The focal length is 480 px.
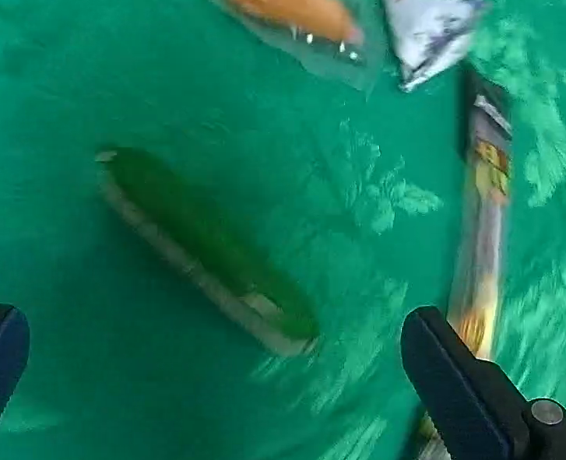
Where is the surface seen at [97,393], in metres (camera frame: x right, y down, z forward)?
(-0.059, 0.056, 0.145)

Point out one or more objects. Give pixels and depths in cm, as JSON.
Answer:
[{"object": "sausage", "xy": [290, 11], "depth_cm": 18.9}, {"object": "small pouch", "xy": [430, 34], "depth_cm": 21.0}]

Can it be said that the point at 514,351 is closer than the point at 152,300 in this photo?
No

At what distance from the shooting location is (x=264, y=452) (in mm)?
163

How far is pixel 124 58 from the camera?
16.9 centimetres

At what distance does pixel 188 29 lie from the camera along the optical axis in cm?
18.2

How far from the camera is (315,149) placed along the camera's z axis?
19.5cm

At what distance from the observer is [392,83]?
0.720ft

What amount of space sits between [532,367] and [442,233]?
3.73 inches

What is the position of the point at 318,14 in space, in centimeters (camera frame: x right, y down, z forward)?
(1.8, -9.4, 19.6)

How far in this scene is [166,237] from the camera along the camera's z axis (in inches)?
5.81

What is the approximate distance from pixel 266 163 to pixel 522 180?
0.503 feet

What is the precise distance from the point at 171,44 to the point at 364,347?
0.14 metres

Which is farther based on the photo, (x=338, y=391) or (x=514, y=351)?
(x=514, y=351)

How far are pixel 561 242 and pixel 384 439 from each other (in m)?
0.16

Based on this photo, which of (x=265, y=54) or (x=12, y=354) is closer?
(x=12, y=354)

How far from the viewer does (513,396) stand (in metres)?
0.08

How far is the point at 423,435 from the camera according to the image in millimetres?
190
